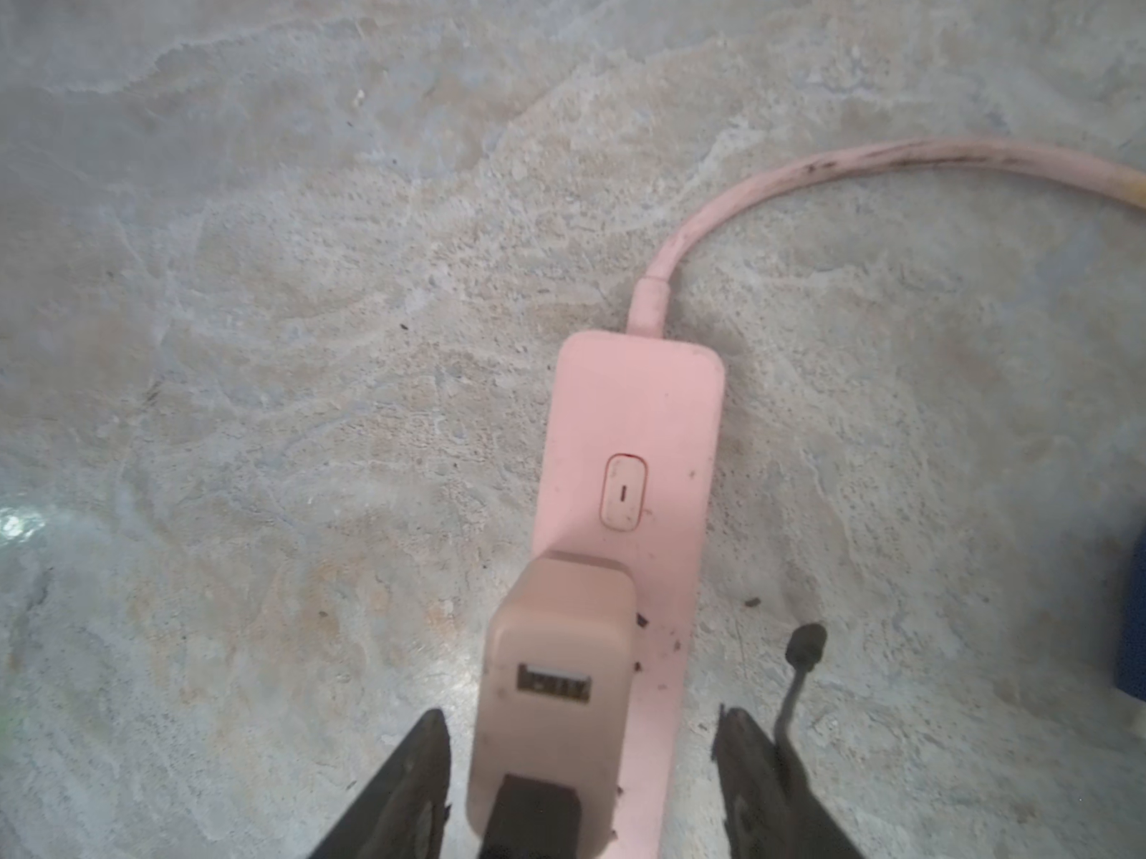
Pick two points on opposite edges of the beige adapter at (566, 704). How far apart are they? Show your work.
Physical span ≈ 2.5 cm
Edges: (480, 692), (626, 713)
Span in pixels = √((626 - 480)² + (713 - 692)²) = 148 px
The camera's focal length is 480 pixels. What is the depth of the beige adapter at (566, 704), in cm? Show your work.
Depth = focal length × physical span / span in pixels = 480 × 2.5 / 148 = 8.1 cm
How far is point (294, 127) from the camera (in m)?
0.161
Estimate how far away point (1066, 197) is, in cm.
14.4
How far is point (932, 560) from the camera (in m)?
0.147
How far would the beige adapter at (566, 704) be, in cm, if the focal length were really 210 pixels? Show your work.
Depth = focal length × physical span / span in pixels = 210 × 2.5 / 148 = 3.5 cm
